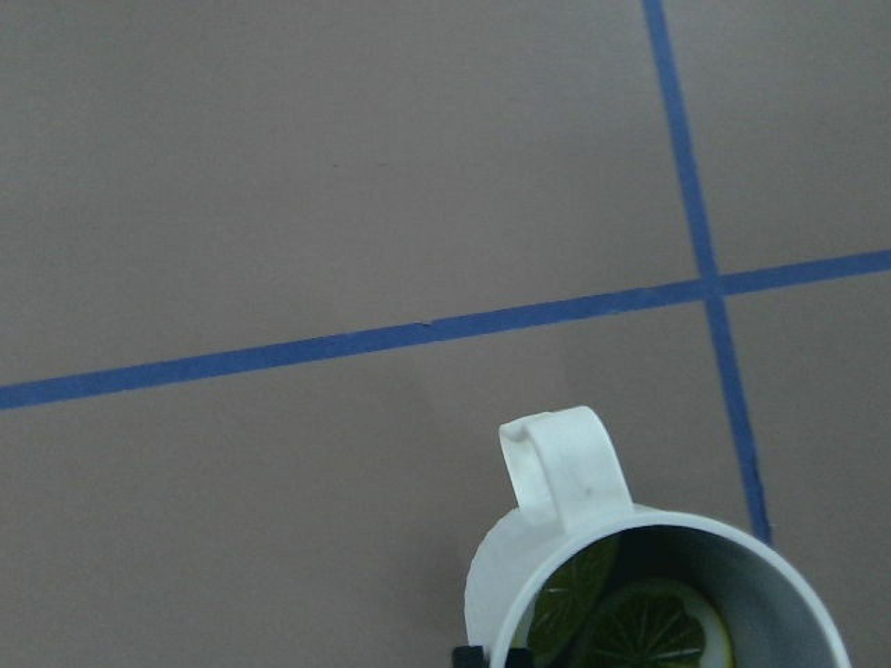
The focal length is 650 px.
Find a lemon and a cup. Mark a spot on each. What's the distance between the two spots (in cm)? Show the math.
Lemon: at (655, 622), depth: about 22.7 cm
Cup: at (574, 500), depth: about 19.7 cm
Offset across the image: about 6.1 cm
Depth offset = 22.7 - 19.7 = 3.0 cm
Total distance = sqrt(offset across the image^2 + depth offset^2) = sqrt(6.1^2 + 3.0^2) = 6.8 cm
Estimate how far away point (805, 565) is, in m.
0.331
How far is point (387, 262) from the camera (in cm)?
32.2
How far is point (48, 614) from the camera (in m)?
0.281
